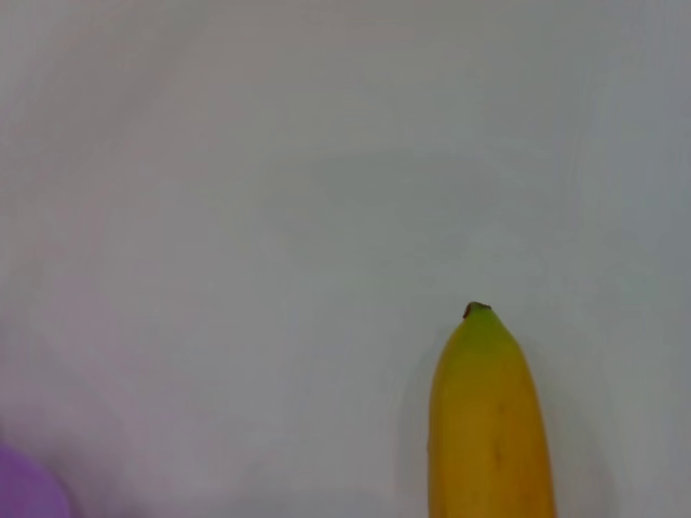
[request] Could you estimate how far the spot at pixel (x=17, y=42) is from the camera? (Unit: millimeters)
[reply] approx. 384 mm
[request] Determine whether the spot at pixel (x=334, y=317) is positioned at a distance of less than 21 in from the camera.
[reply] yes
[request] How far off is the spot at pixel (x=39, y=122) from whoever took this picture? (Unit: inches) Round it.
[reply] approx. 13 in
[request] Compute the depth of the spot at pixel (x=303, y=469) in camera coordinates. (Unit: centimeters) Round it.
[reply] approx. 22 cm
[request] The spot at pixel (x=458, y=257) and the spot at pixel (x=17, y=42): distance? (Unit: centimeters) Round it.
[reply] approx. 30 cm
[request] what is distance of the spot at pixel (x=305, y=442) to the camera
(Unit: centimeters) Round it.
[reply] approx. 23 cm
